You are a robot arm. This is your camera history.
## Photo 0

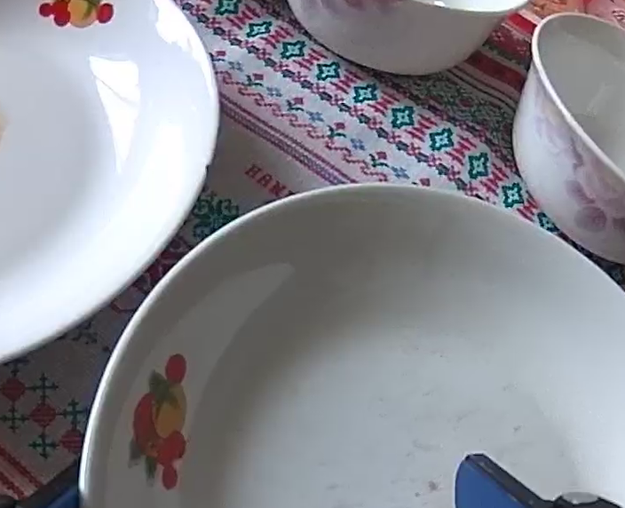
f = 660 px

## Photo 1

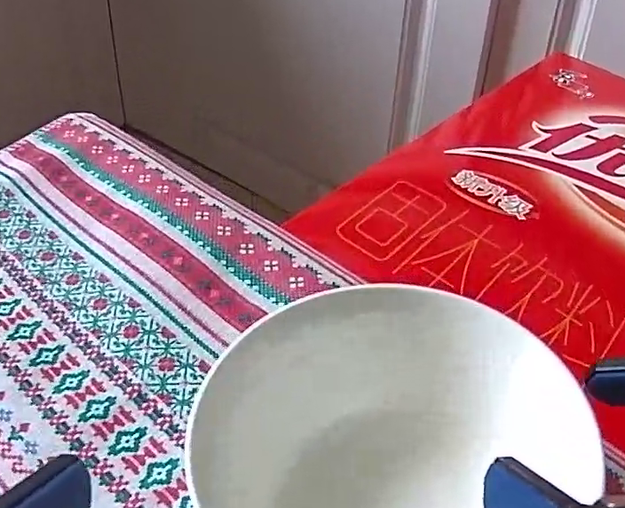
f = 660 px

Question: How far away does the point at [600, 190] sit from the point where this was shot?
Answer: roughly 0.359 metres

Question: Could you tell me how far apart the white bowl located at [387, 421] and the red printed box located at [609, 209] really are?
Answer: roughly 0.218 metres

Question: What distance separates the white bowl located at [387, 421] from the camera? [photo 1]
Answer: roughly 0.204 metres

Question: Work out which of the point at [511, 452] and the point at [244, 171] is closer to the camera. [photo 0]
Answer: the point at [511, 452]

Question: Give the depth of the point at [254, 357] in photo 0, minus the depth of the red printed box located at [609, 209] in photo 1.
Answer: -0.180 metres

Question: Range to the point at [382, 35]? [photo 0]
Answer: roughly 0.242 metres

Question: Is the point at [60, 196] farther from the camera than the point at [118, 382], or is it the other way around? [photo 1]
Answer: the point at [60, 196]

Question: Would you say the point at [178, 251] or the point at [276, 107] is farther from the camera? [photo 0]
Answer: the point at [276, 107]

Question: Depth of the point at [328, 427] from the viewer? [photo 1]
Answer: roughly 0.198 metres

